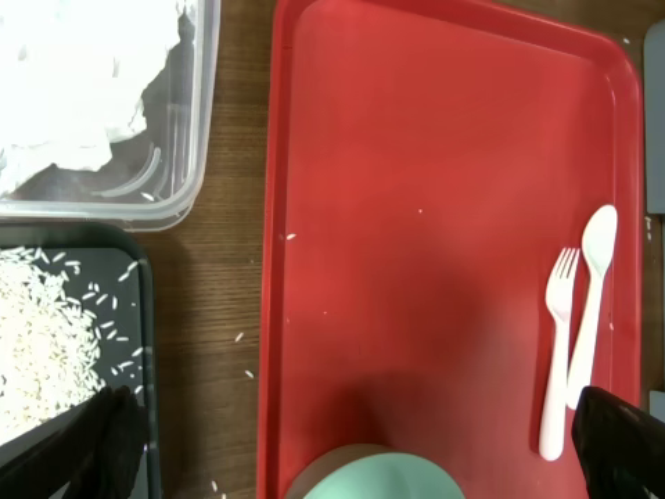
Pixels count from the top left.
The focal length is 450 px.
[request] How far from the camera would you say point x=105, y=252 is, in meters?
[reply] About 0.244 meters from the camera.
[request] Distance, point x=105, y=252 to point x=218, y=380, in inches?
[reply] It comes to 3.7 inches.
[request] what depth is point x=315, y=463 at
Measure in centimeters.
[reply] 26.9 centimeters, roughly.
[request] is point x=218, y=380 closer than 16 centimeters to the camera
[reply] No
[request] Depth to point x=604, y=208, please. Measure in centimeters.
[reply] It's roughly 33.6 centimeters from the lens.
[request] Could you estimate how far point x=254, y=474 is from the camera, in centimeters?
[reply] It's 26.7 centimeters away.
